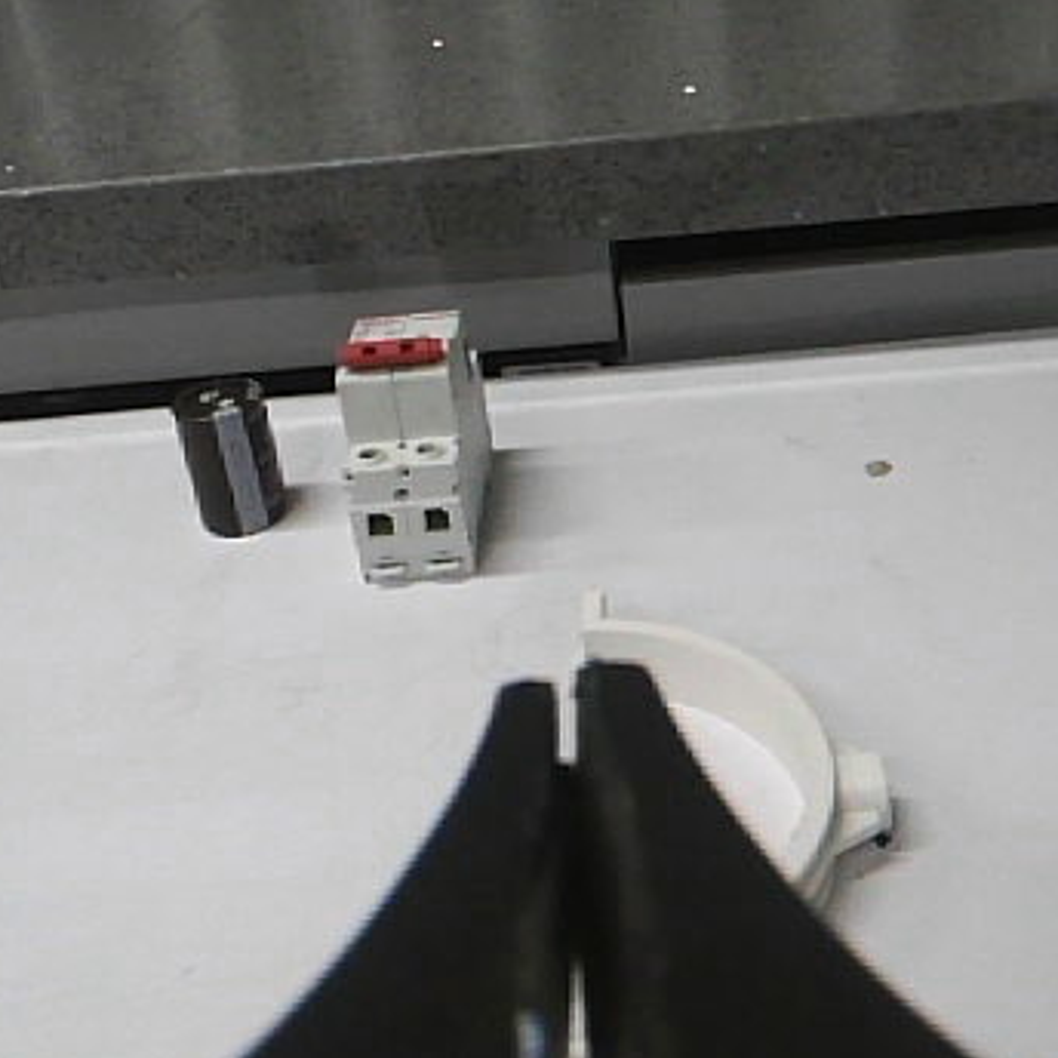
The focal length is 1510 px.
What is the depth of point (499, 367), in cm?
60.5
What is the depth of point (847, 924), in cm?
33.4
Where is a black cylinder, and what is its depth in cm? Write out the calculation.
Pixel: (216, 413)
Edges: (213, 381), (249, 534)
Apparent span = √((249 − 213)² + (534 − 381)²) = 157 px
Actual span ≈ 5.2 cm
Distance from the camera = focal length × actual span / apparent span = 1510 × 5.2 / 157 = 50.0 cm
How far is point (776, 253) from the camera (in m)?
0.58
